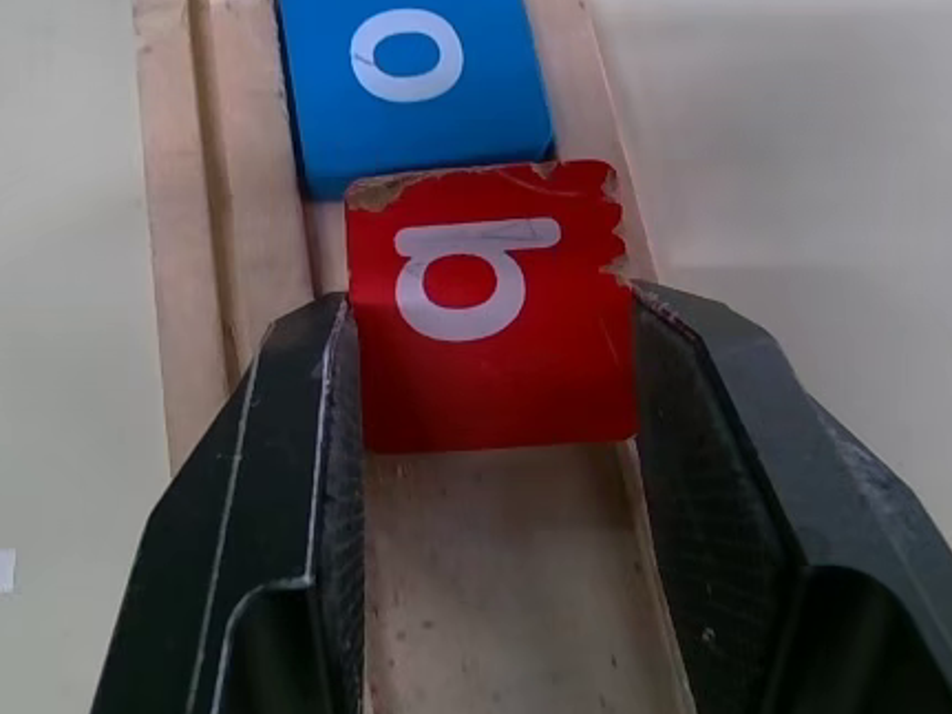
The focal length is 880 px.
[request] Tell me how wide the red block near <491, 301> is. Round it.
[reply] about 3 centimetres
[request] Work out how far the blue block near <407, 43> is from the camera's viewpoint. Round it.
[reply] about 11 centimetres
